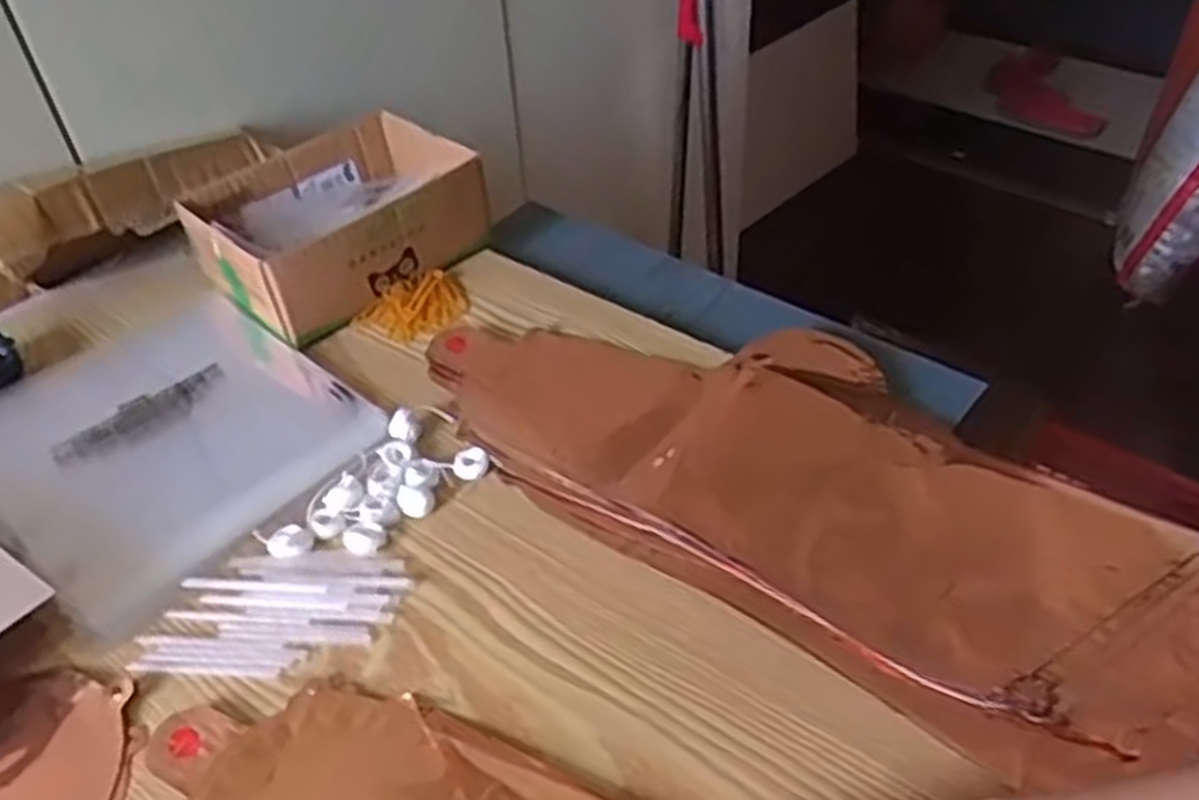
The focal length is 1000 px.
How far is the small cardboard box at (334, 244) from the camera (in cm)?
73.4
